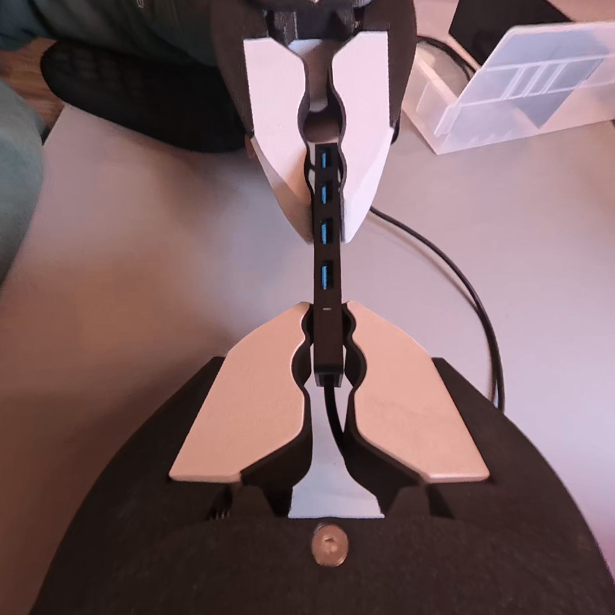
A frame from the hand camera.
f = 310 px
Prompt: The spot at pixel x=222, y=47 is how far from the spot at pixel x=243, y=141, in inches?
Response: approximately 5.0in

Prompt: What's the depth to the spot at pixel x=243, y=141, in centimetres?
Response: approximately 27.7cm

